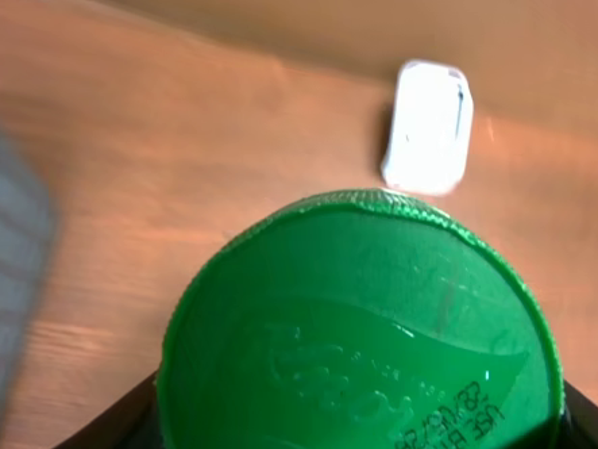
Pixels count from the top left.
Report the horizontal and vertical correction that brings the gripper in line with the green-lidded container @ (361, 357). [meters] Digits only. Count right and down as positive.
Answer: (+0.002, -0.024)
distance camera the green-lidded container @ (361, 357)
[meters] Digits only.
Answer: 0.067
